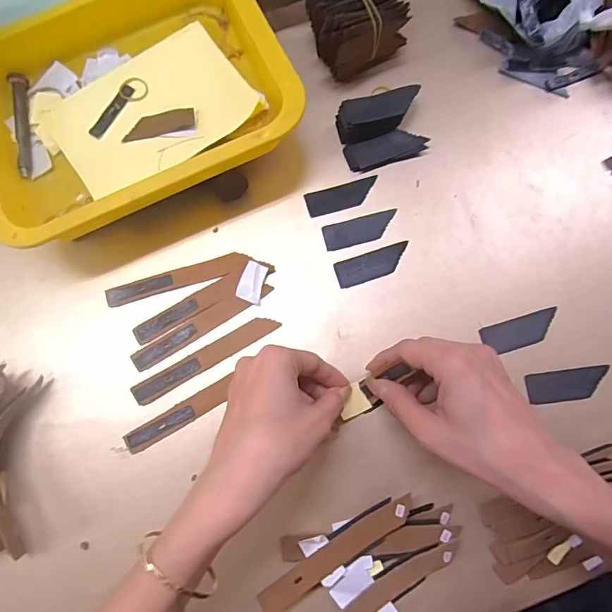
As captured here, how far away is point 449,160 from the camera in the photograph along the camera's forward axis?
1.264 feet

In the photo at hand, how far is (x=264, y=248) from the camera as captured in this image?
0.370 meters

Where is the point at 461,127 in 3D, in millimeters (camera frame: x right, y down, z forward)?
(139, -160, 388)

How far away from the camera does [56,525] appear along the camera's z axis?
1.051 feet

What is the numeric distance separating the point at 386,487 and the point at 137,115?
1.193 feet

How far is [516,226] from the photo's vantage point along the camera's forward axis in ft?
1.205

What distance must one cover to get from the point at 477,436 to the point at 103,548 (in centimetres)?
27.8

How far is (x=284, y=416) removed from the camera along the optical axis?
0.846 feet

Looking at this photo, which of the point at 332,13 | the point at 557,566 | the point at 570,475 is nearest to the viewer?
the point at 570,475

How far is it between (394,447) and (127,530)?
20.9 cm

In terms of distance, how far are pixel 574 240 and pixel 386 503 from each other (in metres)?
0.264

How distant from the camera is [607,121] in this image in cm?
38.9

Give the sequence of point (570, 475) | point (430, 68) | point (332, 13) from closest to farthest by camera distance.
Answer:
point (570, 475) → point (332, 13) → point (430, 68)

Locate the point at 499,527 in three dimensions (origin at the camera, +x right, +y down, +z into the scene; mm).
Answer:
(136, 156, 304)

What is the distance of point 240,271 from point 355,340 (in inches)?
4.38

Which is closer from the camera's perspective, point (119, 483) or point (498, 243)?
point (119, 483)

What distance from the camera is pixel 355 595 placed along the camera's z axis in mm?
303

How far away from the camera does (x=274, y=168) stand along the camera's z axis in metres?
0.390

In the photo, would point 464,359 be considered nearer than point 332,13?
Yes

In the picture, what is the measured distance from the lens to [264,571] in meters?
0.322

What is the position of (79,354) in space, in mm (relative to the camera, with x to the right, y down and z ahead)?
(-185, 39, 353)

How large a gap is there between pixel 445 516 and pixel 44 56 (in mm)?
501
